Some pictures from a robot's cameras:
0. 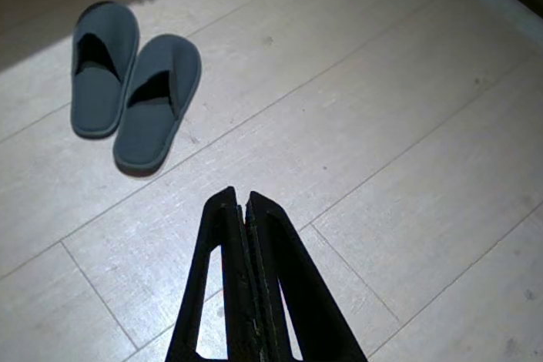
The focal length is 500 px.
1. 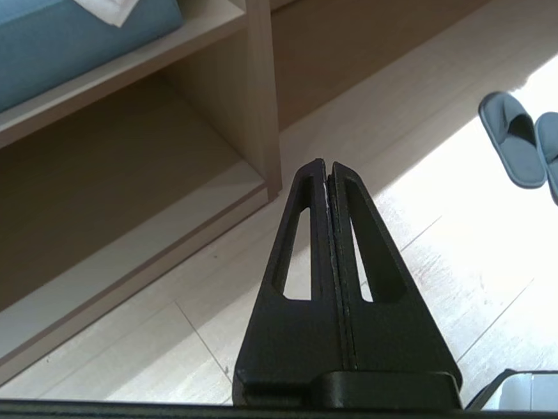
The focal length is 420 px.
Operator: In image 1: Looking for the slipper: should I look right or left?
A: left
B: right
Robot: B
